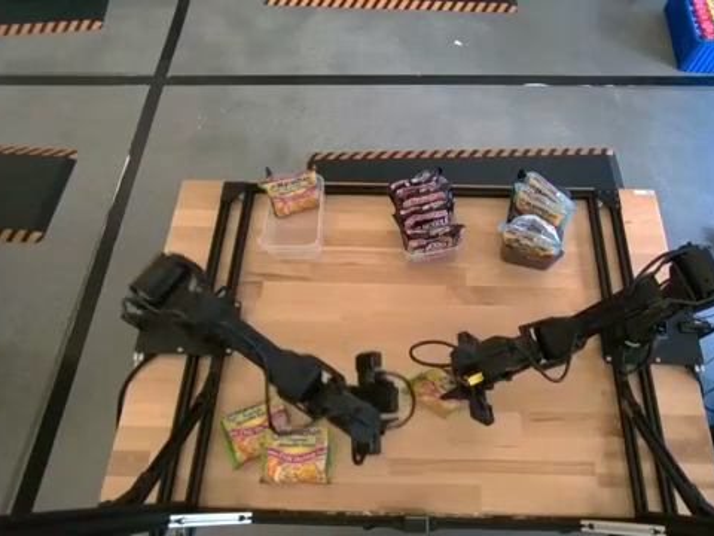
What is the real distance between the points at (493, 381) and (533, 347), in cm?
11.2
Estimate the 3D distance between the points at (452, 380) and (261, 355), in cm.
39.7
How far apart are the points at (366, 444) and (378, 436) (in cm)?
2.4
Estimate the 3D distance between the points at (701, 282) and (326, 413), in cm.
58.8
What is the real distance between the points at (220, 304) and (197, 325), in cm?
4.2
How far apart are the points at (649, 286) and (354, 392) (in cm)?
49.5
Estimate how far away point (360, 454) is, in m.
0.82
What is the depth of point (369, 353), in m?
0.87
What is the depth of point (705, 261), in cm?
67.7
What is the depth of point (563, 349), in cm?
78.8
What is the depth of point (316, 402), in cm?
73.4
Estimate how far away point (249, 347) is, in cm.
69.0
